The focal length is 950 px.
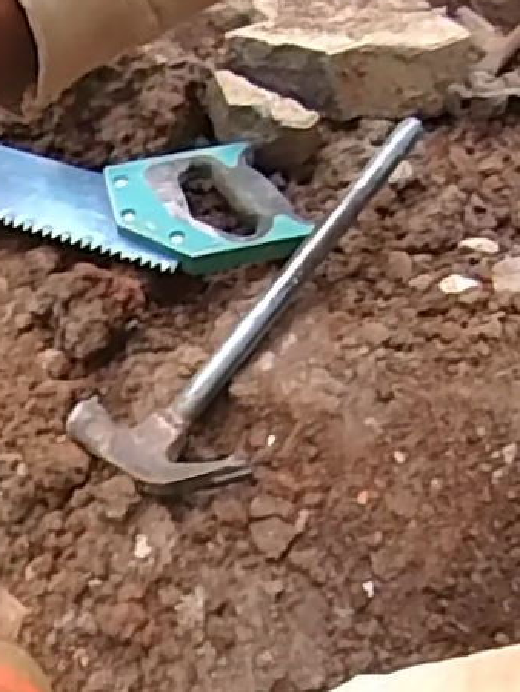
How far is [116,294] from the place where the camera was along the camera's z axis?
2.101 ft

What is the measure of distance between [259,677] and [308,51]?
1.504ft

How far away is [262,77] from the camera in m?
0.76

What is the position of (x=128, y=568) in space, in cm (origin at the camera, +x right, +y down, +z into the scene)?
(-8.0, 13.4, 57.4)

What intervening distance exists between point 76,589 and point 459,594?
23.2 centimetres

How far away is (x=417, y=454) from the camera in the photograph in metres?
0.61

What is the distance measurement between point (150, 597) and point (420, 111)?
0.44 meters

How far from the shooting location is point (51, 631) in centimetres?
56.8

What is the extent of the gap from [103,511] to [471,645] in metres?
0.24

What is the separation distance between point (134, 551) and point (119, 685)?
7.7 cm

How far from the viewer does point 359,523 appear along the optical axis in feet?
1.91

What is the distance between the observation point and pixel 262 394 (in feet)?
2.04

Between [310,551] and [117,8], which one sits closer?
[117,8]

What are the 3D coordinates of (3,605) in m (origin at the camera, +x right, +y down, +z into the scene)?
(-0.158, 0.159, 0.583)

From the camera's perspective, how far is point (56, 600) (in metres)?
0.57

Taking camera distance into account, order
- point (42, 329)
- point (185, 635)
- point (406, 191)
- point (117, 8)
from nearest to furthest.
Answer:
point (117, 8) < point (185, 635) < point (42, 329) < point (406, 191)

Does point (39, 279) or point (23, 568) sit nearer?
point (23, 568)

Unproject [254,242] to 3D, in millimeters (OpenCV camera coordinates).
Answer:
(-4, -74, 675)

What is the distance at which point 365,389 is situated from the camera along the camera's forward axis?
2.056ft

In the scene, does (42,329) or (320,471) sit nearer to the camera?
(320,471)

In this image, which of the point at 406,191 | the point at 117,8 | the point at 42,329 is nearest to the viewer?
the point at 117,8

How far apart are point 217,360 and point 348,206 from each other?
0.493ft

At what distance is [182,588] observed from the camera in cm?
56.8
